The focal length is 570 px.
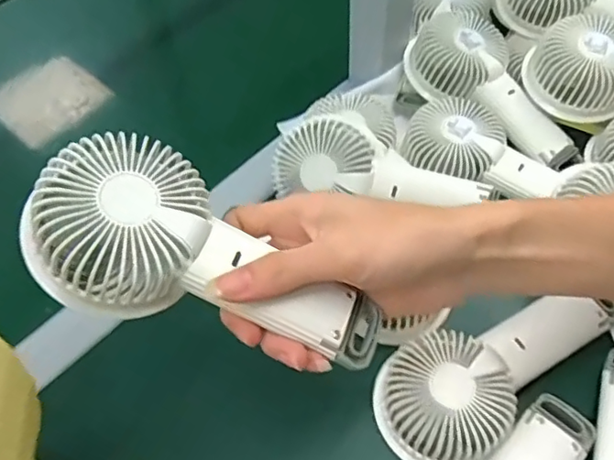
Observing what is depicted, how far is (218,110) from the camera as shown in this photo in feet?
2.889

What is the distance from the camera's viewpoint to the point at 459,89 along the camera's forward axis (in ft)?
1.619

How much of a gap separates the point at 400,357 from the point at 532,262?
0.114m

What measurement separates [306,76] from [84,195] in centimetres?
66.5

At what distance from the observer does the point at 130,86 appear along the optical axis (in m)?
0.820

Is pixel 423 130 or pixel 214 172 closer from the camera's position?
pixel 423 130

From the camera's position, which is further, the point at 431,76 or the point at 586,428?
the point at 431,76

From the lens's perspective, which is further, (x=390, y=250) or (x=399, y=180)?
(x=399, y=180)

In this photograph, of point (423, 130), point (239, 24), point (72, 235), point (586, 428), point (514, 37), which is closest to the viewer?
point (72, 235)

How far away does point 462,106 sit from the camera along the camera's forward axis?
0.491 meters

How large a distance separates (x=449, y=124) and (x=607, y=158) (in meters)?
0.130

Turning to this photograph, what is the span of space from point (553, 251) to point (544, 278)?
0.066ft

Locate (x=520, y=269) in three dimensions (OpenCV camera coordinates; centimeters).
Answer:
(11.4, 2.1, 30.6)

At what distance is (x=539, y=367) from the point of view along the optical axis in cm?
37.6

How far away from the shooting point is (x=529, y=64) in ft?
1.598

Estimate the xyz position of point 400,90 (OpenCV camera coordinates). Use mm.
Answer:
(85, -128, 526)

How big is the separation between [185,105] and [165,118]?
36 millimetres

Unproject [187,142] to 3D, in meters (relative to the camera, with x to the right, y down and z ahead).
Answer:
(-0.188, -0.137, 0.898)

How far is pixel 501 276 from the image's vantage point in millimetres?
307

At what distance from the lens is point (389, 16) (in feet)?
1.572

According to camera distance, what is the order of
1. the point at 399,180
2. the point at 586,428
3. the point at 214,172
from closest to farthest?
the point at 586,428
the point at 399,180
the point at 214,172

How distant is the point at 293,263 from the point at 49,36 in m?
0.641

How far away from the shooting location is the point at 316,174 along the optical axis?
430 mm
